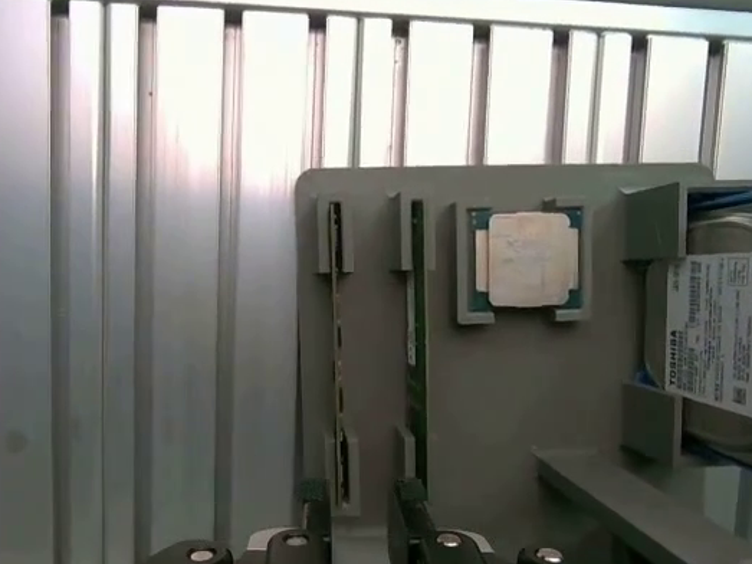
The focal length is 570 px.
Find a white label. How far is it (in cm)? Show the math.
Pixel: (723, 321)
Edge pixels: (723, 255), (723, 407)
Size in pixels = 407 − 255 = 152 px
Actual size ≈ 6.1 cm
Depth = focal length × actual size ÷ size in pixels = 570 × 6.1 ÷ 152 = 22.9 cm
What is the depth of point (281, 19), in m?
0.267
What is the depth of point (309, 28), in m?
0.273
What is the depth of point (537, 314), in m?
0.275
